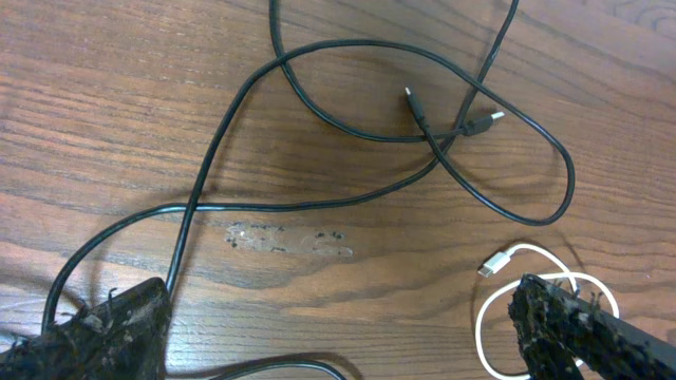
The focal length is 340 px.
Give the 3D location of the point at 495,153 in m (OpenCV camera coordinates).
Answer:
(0.126, -0.027, 0.266)

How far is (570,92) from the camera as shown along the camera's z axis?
0.294m

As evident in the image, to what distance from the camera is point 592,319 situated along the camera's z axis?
0.068 meters

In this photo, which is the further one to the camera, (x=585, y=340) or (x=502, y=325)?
(x=502, y=325)

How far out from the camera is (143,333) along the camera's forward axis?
81mm

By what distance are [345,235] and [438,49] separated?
16.2 centimetres

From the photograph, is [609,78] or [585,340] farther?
[609,78]

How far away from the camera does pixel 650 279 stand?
29.1cm

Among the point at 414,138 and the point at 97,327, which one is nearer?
the point at 97,327

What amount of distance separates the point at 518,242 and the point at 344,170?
0.147 meters

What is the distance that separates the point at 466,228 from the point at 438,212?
25mm

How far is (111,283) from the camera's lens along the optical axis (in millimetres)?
192

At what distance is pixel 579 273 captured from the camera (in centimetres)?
26.1

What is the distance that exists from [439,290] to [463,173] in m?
0.088

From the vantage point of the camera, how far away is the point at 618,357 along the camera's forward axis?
0.201 ft

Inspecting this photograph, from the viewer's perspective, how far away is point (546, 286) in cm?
8.4

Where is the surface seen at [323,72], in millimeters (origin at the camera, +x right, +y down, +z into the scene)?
(-8, -81, 239)
